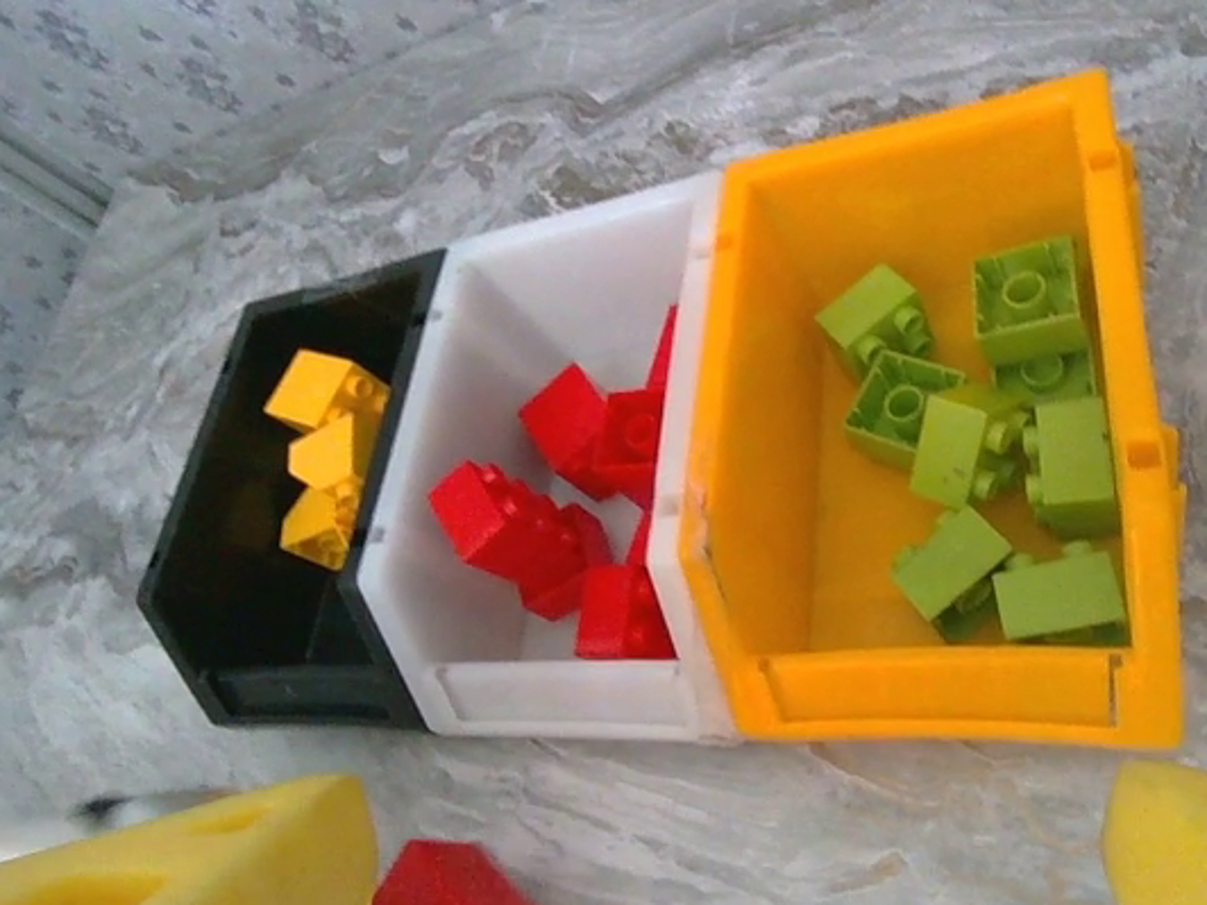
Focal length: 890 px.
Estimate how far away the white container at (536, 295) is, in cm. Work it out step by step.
Real size ≈ 18.4 cm
Edge pixels: (536, 221), (548, 735)
Size in pixels = √((548 - 536)² + (735 - 221)²) = 514 px
Depth = focal length · real size / size in pixels = 890 · 18.4 / 514 = 31.9 cm
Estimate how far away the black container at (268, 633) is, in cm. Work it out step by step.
Real size ≈ 18.0 cm
Edge pixels: (278, 722), (297, 291)
Size in pixels = √((297 - 278)² + (722 - 291)²) = 431 px
Depth = focal length · real size / size in pixels = 890 · 18.0 / 431 = 37.2 cm
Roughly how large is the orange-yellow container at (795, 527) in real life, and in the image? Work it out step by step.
Real size ≈ 18.1 cm
Edge pixels: (930, 736), (936, 114)
Size in pixels = √((936 - 930)² + (736 - 114)²) = 622 px
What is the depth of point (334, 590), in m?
0.41
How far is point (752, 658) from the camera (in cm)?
25.0
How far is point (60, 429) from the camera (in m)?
0.60
